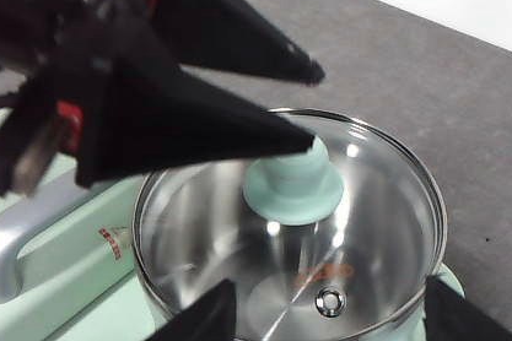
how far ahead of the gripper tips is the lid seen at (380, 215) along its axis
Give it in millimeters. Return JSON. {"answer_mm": 179}
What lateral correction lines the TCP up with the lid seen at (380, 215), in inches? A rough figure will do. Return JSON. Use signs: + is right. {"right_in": 1}
